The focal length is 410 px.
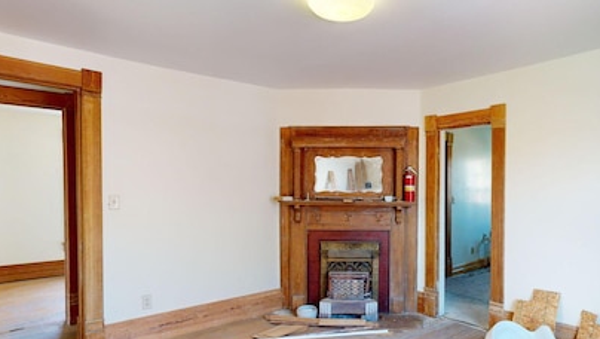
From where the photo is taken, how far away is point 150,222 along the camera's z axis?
373 centimetres

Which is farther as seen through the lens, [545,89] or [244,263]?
[244,263]

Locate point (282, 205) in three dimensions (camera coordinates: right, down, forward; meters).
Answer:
(-0.16, 0.40, 4.47)

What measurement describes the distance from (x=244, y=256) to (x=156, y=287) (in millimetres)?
878

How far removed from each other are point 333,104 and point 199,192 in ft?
5.33

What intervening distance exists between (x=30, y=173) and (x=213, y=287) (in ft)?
14.3

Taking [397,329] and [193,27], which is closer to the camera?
[193,27]

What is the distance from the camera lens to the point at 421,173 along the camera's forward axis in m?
4.20

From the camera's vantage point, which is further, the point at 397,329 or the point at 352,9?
the point at 397,329

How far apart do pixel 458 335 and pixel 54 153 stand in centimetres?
648

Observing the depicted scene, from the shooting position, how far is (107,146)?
3.53m

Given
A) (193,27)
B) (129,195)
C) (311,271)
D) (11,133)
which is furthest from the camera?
(11,133)

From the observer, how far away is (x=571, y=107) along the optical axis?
9.95 ft

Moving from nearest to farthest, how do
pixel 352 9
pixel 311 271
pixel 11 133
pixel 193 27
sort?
pixel 352 9
pixel 193 27
pixel 311 271
pixel 11 133

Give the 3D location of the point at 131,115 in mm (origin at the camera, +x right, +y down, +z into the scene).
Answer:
(-1378, -440, 3661)

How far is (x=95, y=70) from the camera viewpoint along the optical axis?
350cm

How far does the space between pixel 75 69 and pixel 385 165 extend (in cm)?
284

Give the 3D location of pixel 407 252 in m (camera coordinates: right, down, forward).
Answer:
(1.16, 0.88, 4.20)

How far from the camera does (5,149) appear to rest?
21.7ft

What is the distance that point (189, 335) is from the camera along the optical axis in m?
3.76

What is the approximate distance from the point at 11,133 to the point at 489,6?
22.4 ft

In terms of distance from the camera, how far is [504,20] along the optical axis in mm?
2442

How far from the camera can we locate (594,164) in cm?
286
